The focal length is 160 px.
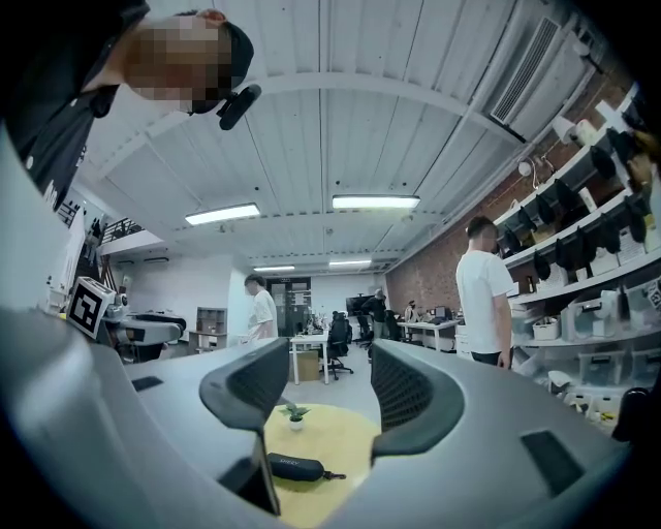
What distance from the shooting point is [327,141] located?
147.5 centimetres

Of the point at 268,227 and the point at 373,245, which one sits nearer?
the point at 268,227

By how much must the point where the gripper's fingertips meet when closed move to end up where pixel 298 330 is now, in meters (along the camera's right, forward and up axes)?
(-0.600, 2.847, -1.305)

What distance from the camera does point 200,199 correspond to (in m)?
2.03

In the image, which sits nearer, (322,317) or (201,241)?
(201,241)

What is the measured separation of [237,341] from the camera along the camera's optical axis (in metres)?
3.49

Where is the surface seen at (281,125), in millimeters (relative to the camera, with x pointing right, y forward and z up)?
(-487, 1248, 1398)

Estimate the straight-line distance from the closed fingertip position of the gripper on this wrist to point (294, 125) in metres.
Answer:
1.89

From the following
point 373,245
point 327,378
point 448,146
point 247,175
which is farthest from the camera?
point 373,245

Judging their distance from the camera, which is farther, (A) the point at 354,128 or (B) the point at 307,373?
(B) the point at 307,373

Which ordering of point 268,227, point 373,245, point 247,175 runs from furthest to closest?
point 373,245
point 268,227
point 247,175

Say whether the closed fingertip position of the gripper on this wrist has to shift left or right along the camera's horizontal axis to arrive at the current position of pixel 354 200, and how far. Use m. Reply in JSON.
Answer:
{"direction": "right", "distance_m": 0.333}

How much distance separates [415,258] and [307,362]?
3.62 metres

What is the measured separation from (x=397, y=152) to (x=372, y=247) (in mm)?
2932

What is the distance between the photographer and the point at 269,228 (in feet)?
9.46

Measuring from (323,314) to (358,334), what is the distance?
1.47 m

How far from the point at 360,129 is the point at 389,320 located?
3.31 meters

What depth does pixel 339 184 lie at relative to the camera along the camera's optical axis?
2.13 meters

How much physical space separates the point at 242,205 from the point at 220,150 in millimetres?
728

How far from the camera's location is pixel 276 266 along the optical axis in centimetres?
444.6

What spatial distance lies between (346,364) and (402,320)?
6.240 feet

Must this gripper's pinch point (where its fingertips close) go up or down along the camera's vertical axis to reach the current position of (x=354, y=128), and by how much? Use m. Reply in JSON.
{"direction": "up", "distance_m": 1.473}

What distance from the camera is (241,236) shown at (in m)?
3.27

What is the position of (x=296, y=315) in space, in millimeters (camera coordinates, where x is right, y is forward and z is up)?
(-1032, 4777, -1698)

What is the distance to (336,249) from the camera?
438.9 centimetres

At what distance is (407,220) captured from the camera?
231.7 centimetres

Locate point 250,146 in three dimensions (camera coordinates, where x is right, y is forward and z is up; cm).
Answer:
(-89.2, 141.1, 131.9)
